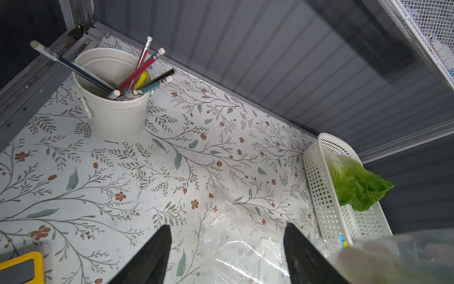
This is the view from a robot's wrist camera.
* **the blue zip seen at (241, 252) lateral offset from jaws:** 1 in right
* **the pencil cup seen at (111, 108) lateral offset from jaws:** 6 in left
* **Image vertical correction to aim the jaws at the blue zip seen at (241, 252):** Down
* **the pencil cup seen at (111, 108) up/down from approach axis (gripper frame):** 1 in up
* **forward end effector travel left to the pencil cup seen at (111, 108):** 6 in
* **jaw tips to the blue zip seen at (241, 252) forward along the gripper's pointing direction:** 5 in
